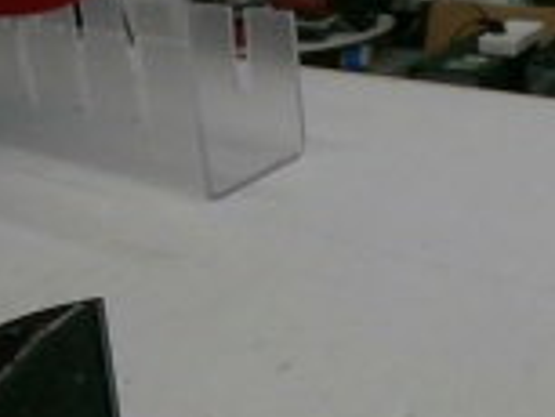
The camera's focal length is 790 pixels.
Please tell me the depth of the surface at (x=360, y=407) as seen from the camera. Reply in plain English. That's 21.0 centimeters.
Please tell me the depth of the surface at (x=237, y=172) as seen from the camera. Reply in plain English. That's 36.6 centimeters.
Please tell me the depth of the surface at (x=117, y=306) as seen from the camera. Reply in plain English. That's 27.6 centimeters.
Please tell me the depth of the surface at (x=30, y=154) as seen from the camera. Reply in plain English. That's 42.5 centimeters.
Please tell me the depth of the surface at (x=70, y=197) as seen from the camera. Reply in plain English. That's 36.7 centimeters.
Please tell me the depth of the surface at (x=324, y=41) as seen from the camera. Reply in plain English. That's 295.9 centimeters.
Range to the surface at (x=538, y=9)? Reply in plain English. The depth is 247.9 centimeters.
